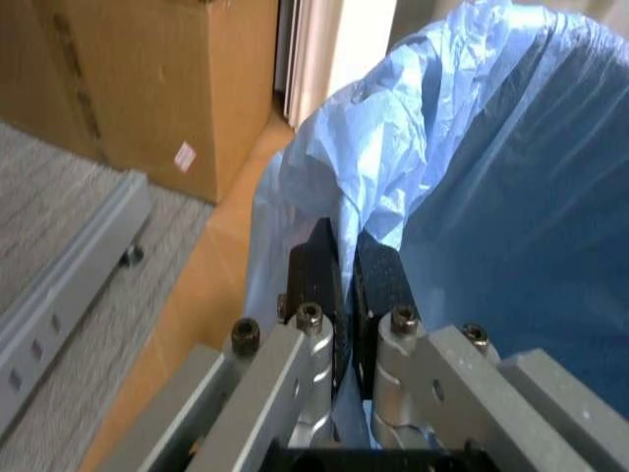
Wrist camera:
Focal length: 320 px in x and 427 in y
Looking through the camera, the spot at pixel (86, 366) is about 17.5 inches away.
Between the spot at pixel (106, 153) and the spot at pixel (437, 118), the greater distance from the camera belongs to the spot at pixel (106, 153).
In camera coordinates, the spot at pixel (379, 191) has a depth of 4.5 inches.
The spot at pixel (302, 27) sits 29.5 inches from the camera.
The distance from the camera to the spot at pixel (292, 214) is 5.5 inches.
The distance separating the spot at pixel (17, 249) and the spot at pixel (379, 191) is roughly 25.2 inches.
